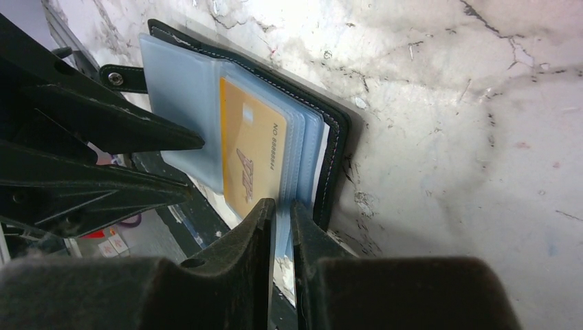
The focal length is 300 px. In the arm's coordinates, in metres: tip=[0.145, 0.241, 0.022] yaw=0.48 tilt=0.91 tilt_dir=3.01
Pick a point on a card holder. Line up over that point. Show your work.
Card holder: pixel (333, 111)
Where the gripper would land: (300, 196)
Offset right in the image ≈ 0.025 m
Offset up in the image ≈ 0.050 m
Image right, in the arm's axes = (cos(yaw), sin(yaw)) = (cos(0.48), sin(0.48)) = (0.887, 0.462)
Image up, in the arm's axes = (-sin(yaw), cos(yaw)) = (-0.462, 0.887)
Move = offset right · image right + offset up · image up = 0.025 · (0.887, 0.462) + 0.050 · (-0.462, 0.887) = (-0.001, 0.056) m
Target = tip + move = (0.145, 0.241) + (-0.001, 0.056) = (0.144, 0.297) m
Distance to move = √((-0.001)² + 0.056²) = 0.056 m
Lined up before the move (within 0.02 m)? 0.056 ≥ 0.02, so no
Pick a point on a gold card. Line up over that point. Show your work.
Gold card: pixel (254, 125)
Where the gripper would land: (300, 196)
Offset right in the image ≈ -0.019 m
Offset up in the image ≈ 0.038 m
Image right, in the arm's axes = (cos(yaw), sin(yaw)) = (cos(0.48), sin(0.48)) = (0.887, 0.462)
Image up, in the arm's axes = (-sin(yaw), cos(yaw)) = (-0.462, 0.887)
Move = offset right · image right + offset up · image up = -0.019 · (0.887, 0.462) + 0.038 · (-0.462, 0.887) = (-0.034, 0.025) m
Target = tip + move = (0.145, 0.241) + (-0.034, 0.025) = (0.111, 0.266) m
Distance to move = √((-0.034)² + 0.025²) = 0.042 m
Lined up before the move (within 0.02 m)? 0.042 ≥ 0.02, so no
